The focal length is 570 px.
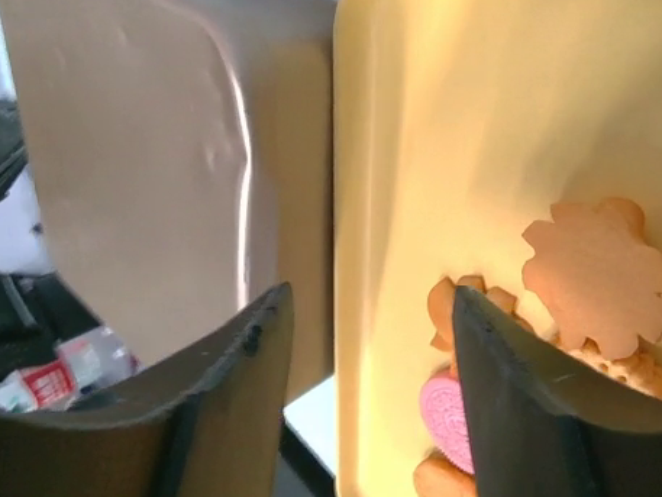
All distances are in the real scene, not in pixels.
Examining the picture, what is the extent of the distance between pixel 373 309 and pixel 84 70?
6.03 inches

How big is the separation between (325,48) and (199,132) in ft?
0.17

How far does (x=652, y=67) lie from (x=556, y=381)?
0.284 ft

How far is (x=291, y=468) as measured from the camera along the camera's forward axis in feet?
1.28

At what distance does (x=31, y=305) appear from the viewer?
19.62 inches

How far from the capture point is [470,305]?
0.12m

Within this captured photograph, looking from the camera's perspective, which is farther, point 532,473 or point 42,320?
point 42,320

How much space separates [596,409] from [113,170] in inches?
8.85

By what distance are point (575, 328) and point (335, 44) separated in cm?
11.8

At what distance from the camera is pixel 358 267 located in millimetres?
242

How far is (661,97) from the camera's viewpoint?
0.13m

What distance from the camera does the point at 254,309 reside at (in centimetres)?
12.5

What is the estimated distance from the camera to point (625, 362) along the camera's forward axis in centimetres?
14.9

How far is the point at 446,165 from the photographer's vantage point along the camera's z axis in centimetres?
18.6

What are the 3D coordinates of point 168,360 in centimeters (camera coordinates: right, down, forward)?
(-2.7, 1.8, 9.6)

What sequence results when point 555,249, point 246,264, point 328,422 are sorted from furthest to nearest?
point 328,422, point 246,264, point 555,249

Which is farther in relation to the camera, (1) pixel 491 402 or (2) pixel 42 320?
(2) pixel 42 320

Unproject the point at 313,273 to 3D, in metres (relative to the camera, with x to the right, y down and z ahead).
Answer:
(-0.007, 0.010, 0.235)

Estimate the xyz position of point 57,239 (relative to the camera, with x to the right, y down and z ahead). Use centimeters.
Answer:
(-15.2, -0.5, 32.8)

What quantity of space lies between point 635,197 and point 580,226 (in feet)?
0.05

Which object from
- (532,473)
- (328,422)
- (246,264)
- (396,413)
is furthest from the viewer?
(328,422)

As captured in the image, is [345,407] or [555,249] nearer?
[555,249]

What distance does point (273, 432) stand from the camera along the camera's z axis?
0.12m
